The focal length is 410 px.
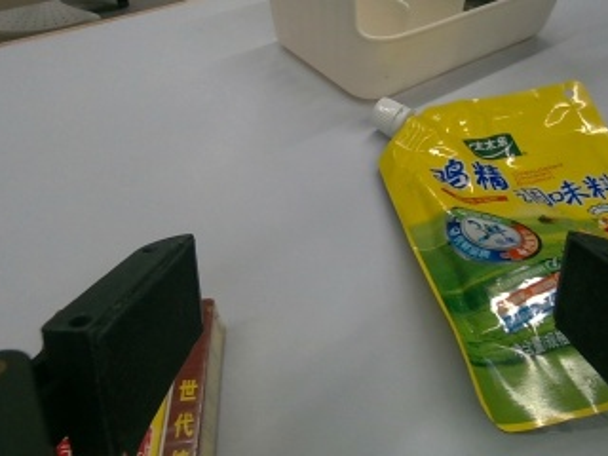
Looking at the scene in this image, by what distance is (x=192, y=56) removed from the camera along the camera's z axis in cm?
34.0

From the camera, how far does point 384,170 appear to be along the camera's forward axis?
0.23 m

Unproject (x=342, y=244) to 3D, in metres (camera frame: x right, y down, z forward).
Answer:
(0.020, 0.008, 0.206)

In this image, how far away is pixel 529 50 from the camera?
332 millimetres

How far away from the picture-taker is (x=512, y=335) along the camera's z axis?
0.14m

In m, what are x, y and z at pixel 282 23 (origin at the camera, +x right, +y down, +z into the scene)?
(-0.016, -0.157, 0.317)

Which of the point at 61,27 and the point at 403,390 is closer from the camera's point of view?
the point at 403,390

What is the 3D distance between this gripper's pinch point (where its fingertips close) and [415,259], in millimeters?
93

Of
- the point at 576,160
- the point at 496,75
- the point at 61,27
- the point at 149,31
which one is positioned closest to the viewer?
the point at 576,160

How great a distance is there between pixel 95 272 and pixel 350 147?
15.5 cm

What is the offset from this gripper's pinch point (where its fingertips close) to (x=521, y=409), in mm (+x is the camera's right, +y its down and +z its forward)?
(52, 51, 14)

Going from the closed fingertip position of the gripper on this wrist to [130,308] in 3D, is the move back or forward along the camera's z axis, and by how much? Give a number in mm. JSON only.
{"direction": "back", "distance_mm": 42}

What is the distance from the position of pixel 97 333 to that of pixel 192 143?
21.6 centimetres

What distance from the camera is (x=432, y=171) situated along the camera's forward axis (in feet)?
0.72

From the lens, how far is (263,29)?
369mm

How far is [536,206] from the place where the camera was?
0.656ft

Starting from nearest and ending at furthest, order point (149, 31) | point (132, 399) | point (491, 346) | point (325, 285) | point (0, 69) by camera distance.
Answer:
1. point (132, 399)
2. point (491, 346)
3. point (325, 285)
4. point (0, 69)
5. point (149, 31)

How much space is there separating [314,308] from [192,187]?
0.344 feet

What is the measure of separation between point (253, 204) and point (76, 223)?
0.09 metres

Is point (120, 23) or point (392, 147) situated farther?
point (120, 23)

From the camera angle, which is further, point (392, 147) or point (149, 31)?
point (149, 31)

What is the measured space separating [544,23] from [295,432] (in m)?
0.38

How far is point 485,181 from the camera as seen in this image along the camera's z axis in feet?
0.72

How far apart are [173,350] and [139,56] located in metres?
0.32

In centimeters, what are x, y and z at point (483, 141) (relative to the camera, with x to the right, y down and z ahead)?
(11.0, -5.3, 24.4)

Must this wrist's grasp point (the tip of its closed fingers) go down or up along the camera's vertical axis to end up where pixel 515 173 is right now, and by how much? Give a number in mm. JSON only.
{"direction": "up", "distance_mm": 39}

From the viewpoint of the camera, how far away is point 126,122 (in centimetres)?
28.2
